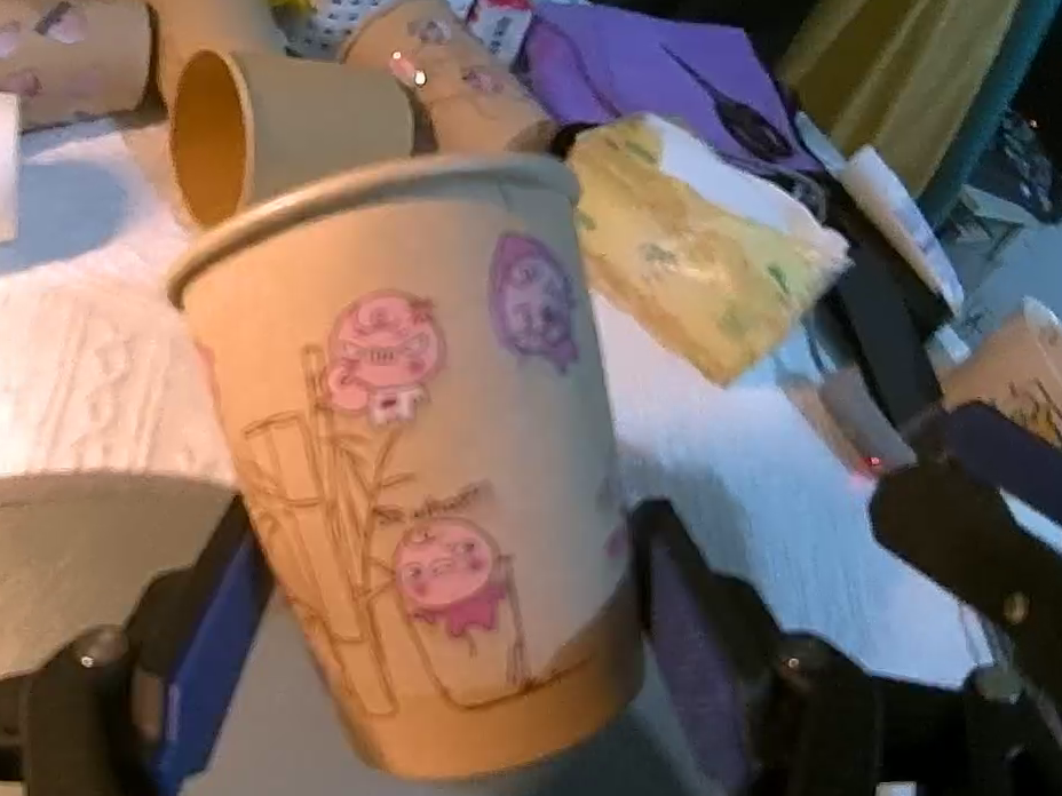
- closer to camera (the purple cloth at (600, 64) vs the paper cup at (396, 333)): The paper cup.
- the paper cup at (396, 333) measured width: 6 cm.
